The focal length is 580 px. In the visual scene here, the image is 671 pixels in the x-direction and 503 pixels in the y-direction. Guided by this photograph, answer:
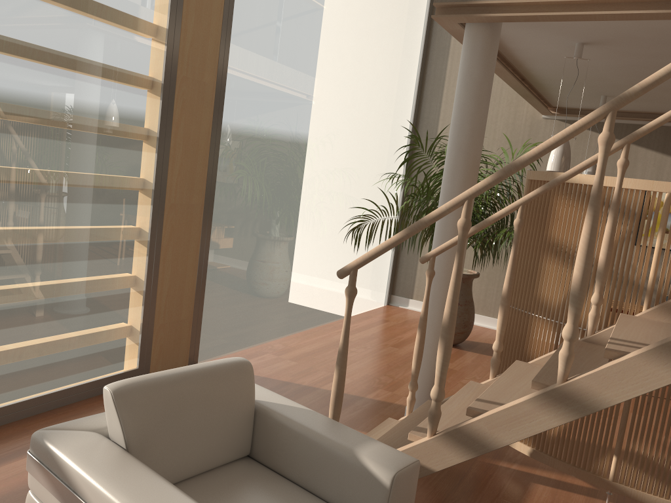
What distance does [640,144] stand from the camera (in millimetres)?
5796

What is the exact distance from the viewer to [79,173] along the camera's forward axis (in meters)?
3.11

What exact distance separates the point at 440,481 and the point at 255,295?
7.41 ft

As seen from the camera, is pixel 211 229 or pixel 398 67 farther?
pixel 398 67

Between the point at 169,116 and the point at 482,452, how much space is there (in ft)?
8.71

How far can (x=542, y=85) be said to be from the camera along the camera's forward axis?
198 inches

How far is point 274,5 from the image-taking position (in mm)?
4297

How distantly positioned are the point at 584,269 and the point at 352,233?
3.81 m

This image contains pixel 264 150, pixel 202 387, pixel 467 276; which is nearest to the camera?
pixel 202 387

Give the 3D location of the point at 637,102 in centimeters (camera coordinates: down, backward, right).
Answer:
(-135, -525, 273)

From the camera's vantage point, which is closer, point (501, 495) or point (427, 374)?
point (501, 495)

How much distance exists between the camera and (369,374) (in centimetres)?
447

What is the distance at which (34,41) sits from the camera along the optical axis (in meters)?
2.77

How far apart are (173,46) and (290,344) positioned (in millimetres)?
2592

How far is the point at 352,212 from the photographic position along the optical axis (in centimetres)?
595

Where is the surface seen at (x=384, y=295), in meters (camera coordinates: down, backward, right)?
(0.54, -7.06, 0.60)

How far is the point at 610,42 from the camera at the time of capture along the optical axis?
11.5 ft

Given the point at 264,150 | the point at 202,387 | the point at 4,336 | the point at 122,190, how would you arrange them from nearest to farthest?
the point at 202,387
the point at 4,336
the point at 122,190
the point at 264,150

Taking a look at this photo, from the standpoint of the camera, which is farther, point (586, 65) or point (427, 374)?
point (586, 65)

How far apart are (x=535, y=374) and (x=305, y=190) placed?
2.89 m

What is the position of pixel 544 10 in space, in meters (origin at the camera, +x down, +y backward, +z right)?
(-1.23, -2.97, 1.07)

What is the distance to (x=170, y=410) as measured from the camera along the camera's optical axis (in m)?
1.91

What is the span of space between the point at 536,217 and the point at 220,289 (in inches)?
90.9
